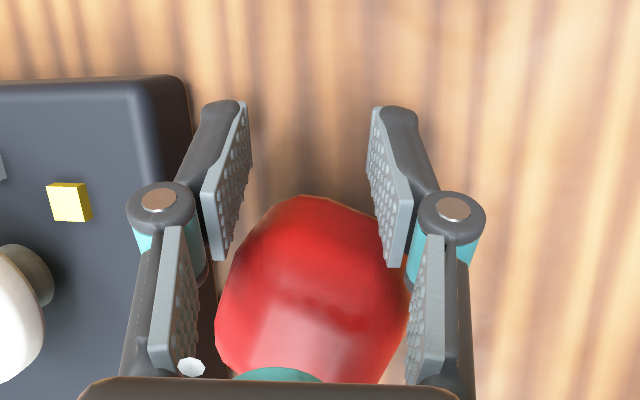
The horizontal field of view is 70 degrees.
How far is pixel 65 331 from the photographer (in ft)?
0.58

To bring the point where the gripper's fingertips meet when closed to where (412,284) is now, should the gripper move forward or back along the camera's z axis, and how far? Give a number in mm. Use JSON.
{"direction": "back", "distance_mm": 22}

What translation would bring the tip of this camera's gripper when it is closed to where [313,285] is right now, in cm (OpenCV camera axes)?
(0.1, 3.3, -2.0)

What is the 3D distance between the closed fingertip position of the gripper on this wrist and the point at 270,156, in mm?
32

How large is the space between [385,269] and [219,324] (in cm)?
5.0

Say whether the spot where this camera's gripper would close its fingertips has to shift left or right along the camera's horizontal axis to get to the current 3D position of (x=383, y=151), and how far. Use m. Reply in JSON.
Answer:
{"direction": "right", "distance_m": 0.020}

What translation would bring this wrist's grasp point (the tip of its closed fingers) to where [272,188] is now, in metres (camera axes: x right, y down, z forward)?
(-0.015, 0.007, 0.032)

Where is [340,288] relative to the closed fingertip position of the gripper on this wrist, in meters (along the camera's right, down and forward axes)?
(0.008, 0.034, -0.020)

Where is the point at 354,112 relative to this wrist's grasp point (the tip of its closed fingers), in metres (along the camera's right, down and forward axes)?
(0.014, -0.018, 0.015)

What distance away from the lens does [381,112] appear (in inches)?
5.27

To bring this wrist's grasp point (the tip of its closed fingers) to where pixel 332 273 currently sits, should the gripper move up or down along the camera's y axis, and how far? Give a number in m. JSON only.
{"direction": "down", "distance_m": 0.030}

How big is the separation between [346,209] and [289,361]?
0.05 metres

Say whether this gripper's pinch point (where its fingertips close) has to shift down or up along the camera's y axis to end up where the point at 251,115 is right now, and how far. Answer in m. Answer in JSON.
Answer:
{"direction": "up", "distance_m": 0.018}

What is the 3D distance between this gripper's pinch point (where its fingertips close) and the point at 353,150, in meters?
0.03

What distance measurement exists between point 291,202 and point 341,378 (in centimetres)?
5.3

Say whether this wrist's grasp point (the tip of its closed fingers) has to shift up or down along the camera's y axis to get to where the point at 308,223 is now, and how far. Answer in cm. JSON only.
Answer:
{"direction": "down", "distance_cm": 1.8}

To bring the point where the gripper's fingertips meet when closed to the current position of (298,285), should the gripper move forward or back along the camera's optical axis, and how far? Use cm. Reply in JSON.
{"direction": "back", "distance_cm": 2.0}

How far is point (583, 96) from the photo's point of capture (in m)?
0.13

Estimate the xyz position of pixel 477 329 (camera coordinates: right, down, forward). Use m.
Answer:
(0.058, 0.047, 0.167)

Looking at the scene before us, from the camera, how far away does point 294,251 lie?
11.9 cm
